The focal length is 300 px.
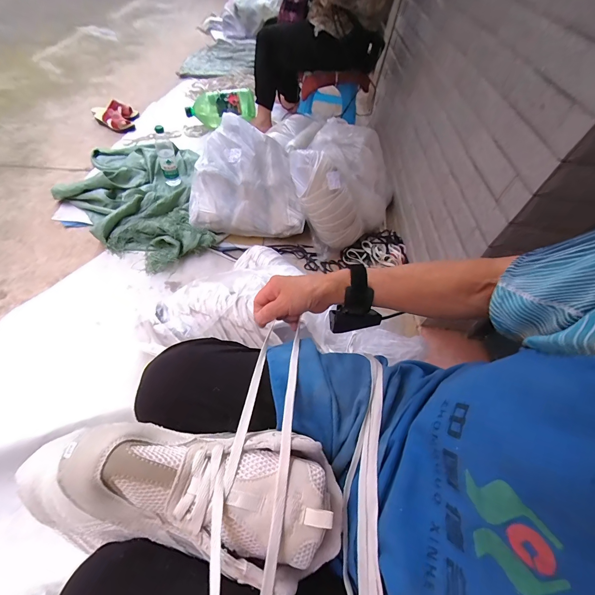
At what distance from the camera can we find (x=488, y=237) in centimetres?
66.3

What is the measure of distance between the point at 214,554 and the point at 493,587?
0.19 metres

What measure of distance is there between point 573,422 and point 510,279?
162 millimetres

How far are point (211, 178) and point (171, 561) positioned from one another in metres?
1.03

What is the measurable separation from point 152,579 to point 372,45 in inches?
76.93

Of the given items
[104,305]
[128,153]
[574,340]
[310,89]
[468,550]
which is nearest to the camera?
[574,340]

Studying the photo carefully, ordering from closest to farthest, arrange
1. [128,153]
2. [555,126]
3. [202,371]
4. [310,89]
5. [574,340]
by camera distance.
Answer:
[574,340] < [202,371] < [555,126] < [128,153] < [310,89]

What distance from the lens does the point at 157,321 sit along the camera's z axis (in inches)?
28.42

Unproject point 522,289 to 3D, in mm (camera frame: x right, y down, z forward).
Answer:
(210, -8, 277)

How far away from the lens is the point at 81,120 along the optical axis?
1.60 m

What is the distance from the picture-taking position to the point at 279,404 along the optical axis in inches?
11.86

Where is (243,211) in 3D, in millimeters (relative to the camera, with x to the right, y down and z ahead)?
(-185, -296, 1022)

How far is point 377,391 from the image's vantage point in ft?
1.15

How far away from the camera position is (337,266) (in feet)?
3.54

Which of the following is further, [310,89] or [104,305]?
[310,89]

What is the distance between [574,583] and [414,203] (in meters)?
1.14

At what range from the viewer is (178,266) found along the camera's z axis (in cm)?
100.7

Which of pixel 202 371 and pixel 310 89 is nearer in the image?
pixel 202 371

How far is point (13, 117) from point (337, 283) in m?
2.29

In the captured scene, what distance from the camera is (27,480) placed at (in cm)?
32.4

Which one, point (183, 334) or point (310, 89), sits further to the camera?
point (310, 89)

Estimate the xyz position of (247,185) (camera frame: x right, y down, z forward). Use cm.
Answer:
(-17.6, -39.3, 104.4)

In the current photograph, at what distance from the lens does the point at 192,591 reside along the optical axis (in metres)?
0.22
